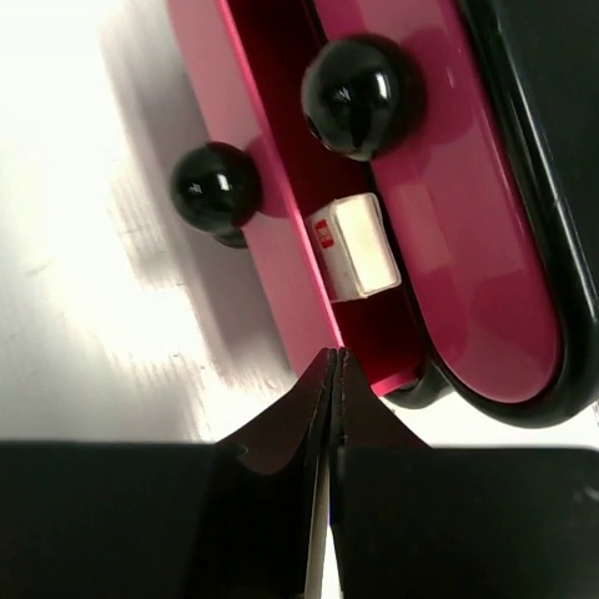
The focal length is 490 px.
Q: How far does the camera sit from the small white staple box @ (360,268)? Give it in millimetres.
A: About 148 millimetres
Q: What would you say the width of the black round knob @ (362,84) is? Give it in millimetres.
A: About 28 millimetres
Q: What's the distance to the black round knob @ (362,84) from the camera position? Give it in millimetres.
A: About 113 millimetres
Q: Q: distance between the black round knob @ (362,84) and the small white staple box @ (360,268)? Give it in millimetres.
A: About 53 millimetres
